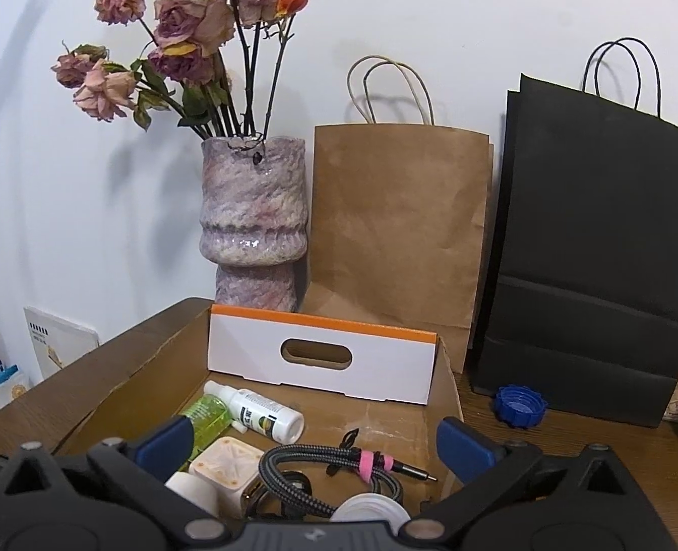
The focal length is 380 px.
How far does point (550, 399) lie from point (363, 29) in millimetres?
504

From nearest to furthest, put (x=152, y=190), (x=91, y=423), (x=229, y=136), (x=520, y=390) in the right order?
(x=91, y=423)
(x=520, y=390)
(x=229, y=136)
(x=152, y=190)

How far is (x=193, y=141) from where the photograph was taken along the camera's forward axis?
0.55 meters

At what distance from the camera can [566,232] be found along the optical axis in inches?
12.39

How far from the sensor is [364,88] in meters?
0.44

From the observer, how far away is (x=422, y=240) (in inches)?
15.95

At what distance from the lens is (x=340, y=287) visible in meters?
0.46

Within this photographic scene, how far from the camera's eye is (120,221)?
2.106 feet

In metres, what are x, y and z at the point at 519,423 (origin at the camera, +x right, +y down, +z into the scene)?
(0.175, 0.134, 0.308)

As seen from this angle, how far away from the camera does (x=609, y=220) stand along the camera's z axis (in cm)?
29.6

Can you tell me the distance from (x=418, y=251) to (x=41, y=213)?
3.011 feet

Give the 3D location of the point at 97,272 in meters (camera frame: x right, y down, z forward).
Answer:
(-0.527, -0.023, 0.703)

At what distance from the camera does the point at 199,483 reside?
18.6 cm

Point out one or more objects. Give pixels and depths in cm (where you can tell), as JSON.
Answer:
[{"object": "blue cap", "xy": [520, 407], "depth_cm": 31.6}, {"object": "vase", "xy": [252, 224], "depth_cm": 40.7}, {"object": "black bag", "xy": [603, 248], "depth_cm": 30.3}, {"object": "plastic jar", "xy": [370, 507]}, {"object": "brown bag", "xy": [398, 229], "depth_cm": 41.3}]

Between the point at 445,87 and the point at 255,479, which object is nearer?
the point at 255,479

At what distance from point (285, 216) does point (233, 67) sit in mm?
274

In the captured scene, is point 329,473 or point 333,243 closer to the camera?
point 329,473

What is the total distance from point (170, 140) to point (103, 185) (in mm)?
208
